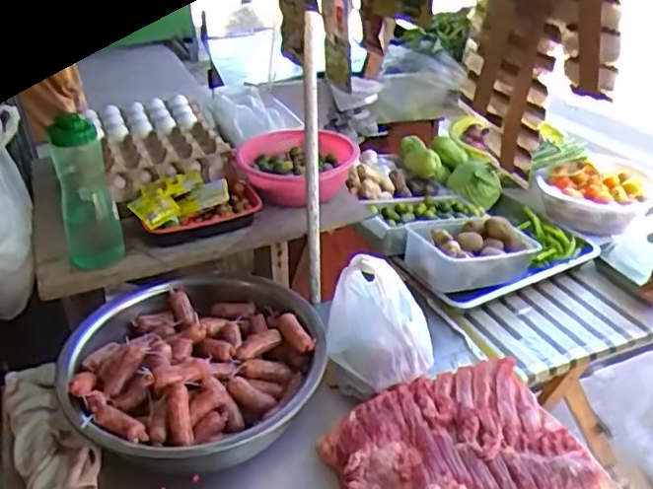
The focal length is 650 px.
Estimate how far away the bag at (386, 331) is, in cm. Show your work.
Endpoints: (376, 256), (376, 392)
Actual span ≈ 20.2 cm
Span in pixels = 392 − 256 = 136 px
Distance from the camera = focal length × actual span ÷ span in pixels = 650 × 20.2 ÷ 136 = 96.5 cm
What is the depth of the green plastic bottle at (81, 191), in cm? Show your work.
Endpoints: (72, 113), (100, 268)
Actual span ≈ 26.5 cm
Span in pixels = √((100 − 72)² + (268 − 113)²) = 158 px
Distance from the camera = focal length × actual span ÷ span in pixels = 650 × 26.5 ÷ 158 = 109.0 cm
